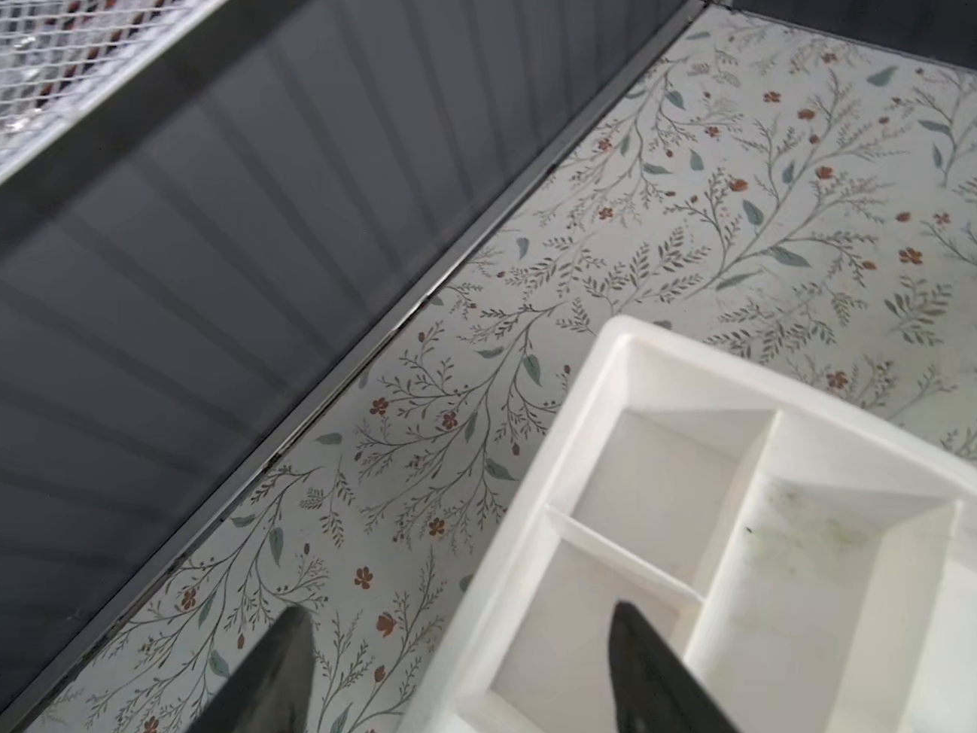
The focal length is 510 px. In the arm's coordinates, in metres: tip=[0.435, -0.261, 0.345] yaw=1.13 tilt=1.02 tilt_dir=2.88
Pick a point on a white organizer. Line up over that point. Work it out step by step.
White organizer: at (923, 641)
Going straight down, the gripper lands at: (581, 647)
Gap right in the picture ≈ 0.110 m
Gap up in the picture ≈ -0.002 m
Picture right, in the arm's axes = (cos(yaw), sin(yaw)) = (cos(1.13), sin(1.13)) = (0.427, 0.904)
Picture up, in the arm's axes = (-sin(yaw), cos(yaw)) = (-0.904, 0.427)
Move = gap right × picture right + gap up × picture up = 0.110 × (0.427, 0.904) + (-0.002) × (-0.904, 0.427) = (0.049, 0.099) m
New position = tip + move = (0.435, -0.261) + (0.049, 0.099) = (0.484, -0.162) m
Length of the move = √(0.049² + 0.099²) = 0.110 m
Lined up already (within 0.02 m)? 0.110 ≥ 0.02, so no
